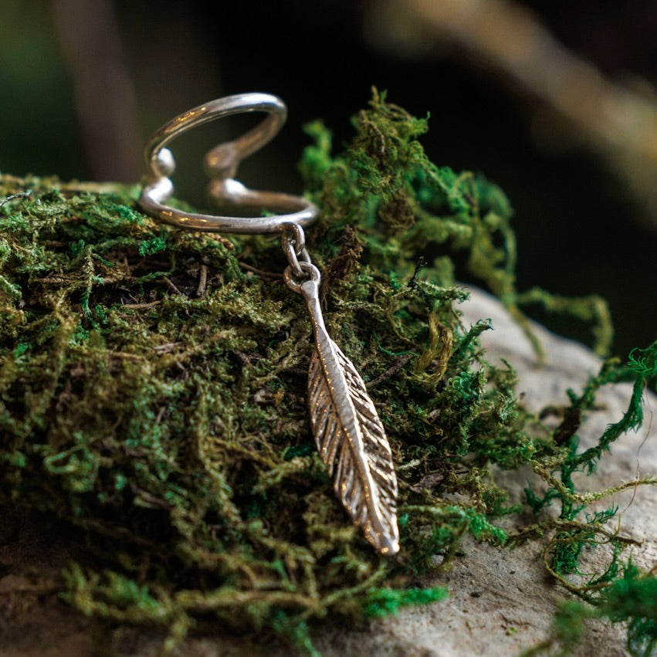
depth to the silver wire loop at (224, 171) (millimetres) = 89
the silver wire loop at (224, 171) breadth (millimetres) = 12
grip width for the silver feather charm (millimetres) = 5
the silver feather charm end-to-end length (millimetres) = 21
the silver feather charm depth (millimetres) = 69
